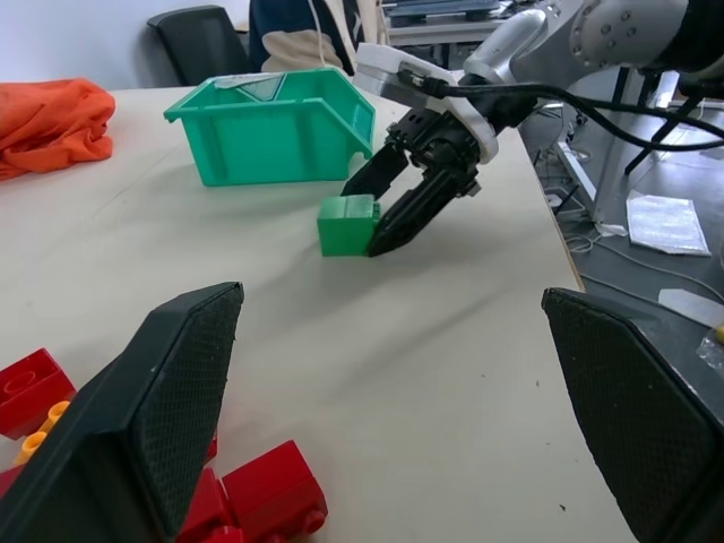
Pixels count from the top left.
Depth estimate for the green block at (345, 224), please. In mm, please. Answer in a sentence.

The range from the camera to the green block at (345, 224) is 307 millimeters.

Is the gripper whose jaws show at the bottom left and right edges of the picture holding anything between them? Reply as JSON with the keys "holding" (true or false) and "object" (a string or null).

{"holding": false, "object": null}

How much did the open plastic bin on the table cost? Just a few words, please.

Can't tell from the photo.

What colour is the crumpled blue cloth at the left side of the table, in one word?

Orange

